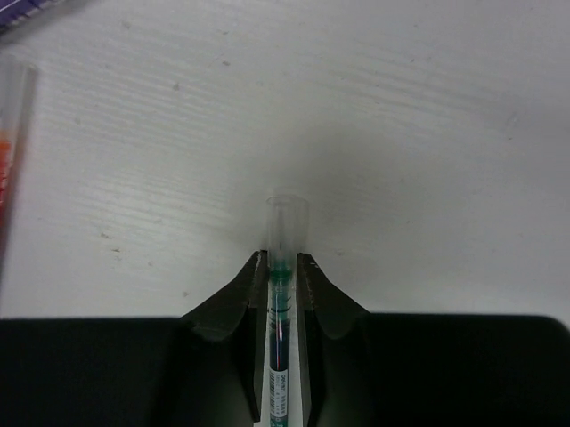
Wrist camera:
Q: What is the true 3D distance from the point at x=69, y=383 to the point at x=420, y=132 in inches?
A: ~5.4 inches
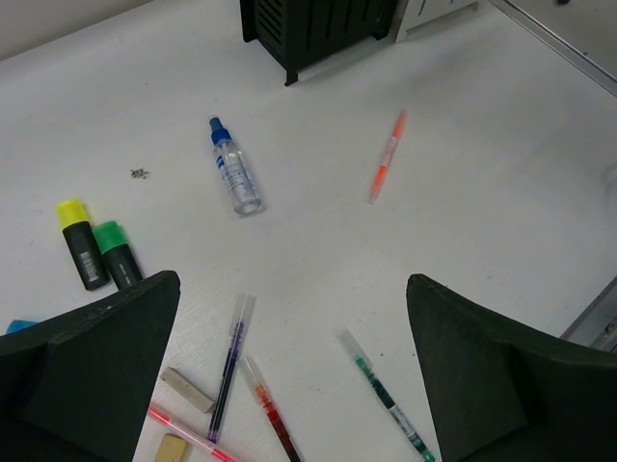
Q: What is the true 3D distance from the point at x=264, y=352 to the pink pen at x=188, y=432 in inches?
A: ~3.8 inches
